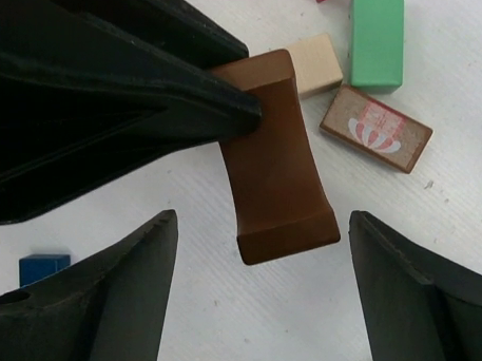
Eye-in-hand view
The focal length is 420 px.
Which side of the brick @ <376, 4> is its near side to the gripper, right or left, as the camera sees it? left
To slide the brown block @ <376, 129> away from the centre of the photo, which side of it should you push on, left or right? left
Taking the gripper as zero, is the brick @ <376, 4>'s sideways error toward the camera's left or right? right
